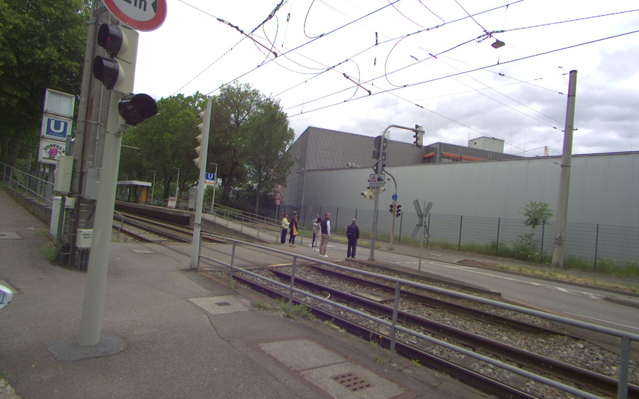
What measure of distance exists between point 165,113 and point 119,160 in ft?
181

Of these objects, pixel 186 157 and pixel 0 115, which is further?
pixel 186 157

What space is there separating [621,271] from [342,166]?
30.0 metres

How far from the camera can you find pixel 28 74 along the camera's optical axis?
15304 mm

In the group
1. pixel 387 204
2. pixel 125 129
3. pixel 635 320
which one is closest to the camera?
pixel 125 129

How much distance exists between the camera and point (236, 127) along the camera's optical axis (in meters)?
42.3

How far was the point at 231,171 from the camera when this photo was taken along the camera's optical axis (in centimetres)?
4000

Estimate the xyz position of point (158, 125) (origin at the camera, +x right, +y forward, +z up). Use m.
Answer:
(-23.70, 47.88, 11.70)

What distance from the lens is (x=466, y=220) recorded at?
87.0 feet

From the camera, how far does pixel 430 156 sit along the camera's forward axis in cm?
4461

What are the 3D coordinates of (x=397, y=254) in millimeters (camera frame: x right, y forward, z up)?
(4805, 20626, -2813)

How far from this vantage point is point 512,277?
1440 cm

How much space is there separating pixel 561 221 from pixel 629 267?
4014 mm

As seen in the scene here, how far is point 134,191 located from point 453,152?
1732 inches

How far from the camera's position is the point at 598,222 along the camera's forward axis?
20.4 meters

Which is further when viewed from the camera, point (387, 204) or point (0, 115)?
point (387, 204)

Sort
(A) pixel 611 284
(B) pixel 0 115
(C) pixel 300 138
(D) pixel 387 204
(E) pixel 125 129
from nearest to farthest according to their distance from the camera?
1. (E) pixel 125 129
2. (A) pixel 611 284
3. (B) pixel 0 115
4. (D) pixel 387 204
5. (C) pixel 300 138

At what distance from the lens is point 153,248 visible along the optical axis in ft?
36.7

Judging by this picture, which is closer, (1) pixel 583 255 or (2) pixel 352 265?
(2) pixel 352 265

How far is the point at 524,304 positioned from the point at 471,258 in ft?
45.5

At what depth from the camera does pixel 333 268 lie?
37.4ft

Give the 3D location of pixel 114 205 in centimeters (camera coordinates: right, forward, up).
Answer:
(-192, 305, 2)

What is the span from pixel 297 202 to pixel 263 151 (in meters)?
13.1
